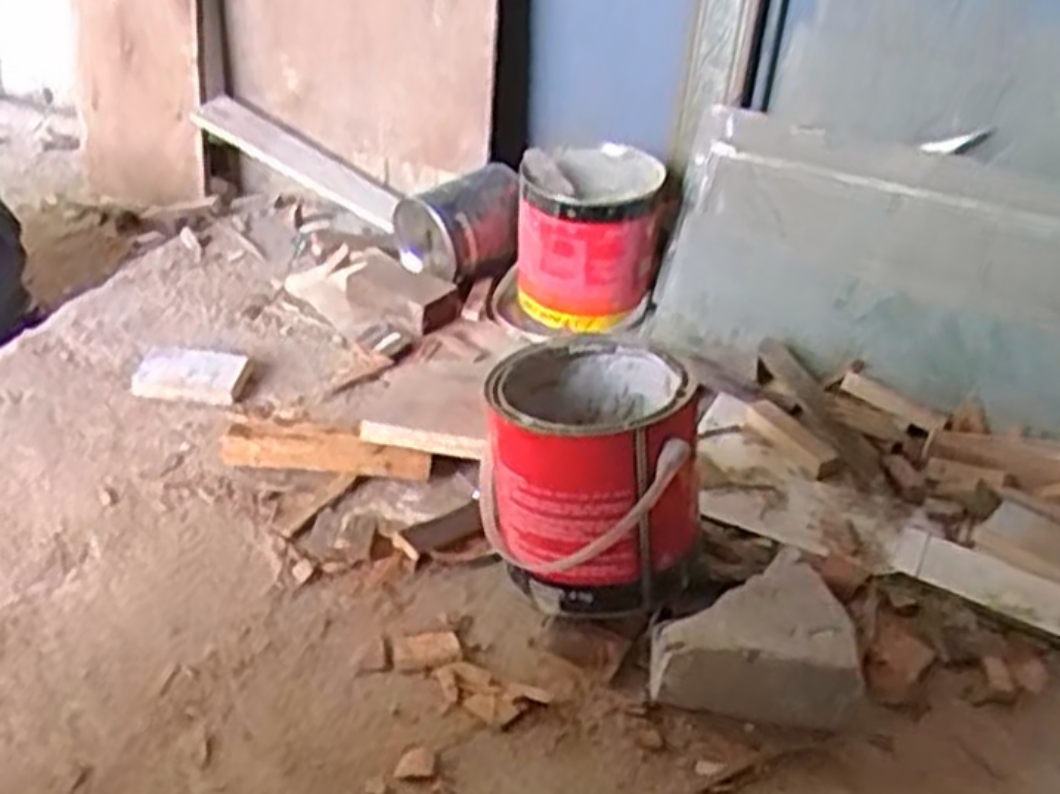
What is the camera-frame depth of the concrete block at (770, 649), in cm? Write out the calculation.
Edges: (650, 641), (857, 641)
Real size across the view ≈ 14.5 cm
Size in pixels = 857 - 650 = 207 px
Focal length ≈ 1090 px
Distance from the camera = focal length · real size / size in pixels = 1090 · 14.5 / 207 = 76.4 cm
